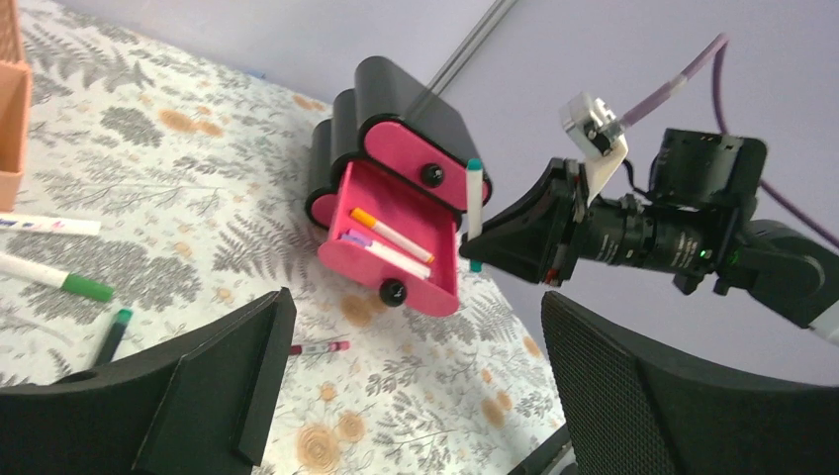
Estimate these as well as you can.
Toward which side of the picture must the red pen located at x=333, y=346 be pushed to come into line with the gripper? right
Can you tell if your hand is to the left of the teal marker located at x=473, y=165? yes
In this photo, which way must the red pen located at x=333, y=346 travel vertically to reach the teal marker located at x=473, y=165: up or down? up
